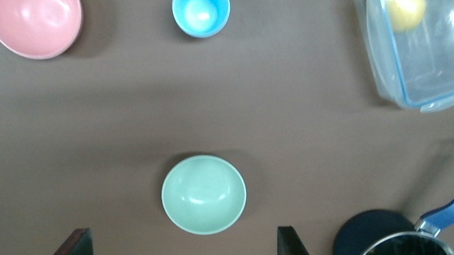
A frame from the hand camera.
> The green bowl at pixel 203,192 less wide than 30 cm? Write 1 for yes and 0 for no.
1
> What depth does the camera see the green bowl at pixel 203,192 at? (Unit: centimetres) Use a full sentence.
The camera is separated from the green bowl at pixel 203,192 by 54.9 cm.
